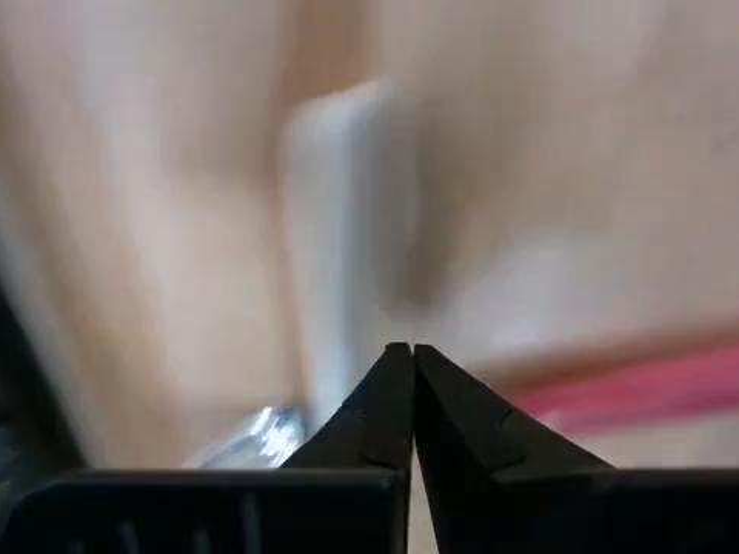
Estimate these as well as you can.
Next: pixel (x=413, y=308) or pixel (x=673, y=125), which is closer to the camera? Pixel (x=673, y=125)
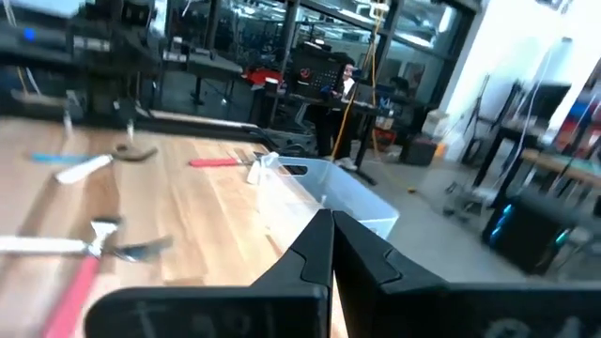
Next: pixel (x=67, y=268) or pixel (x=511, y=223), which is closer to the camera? Pixel (x=67, y=268)
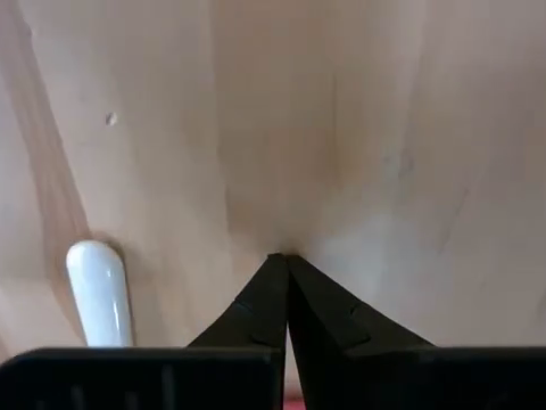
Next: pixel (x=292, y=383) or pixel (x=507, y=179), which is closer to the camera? Pixel (x=507, y=179)
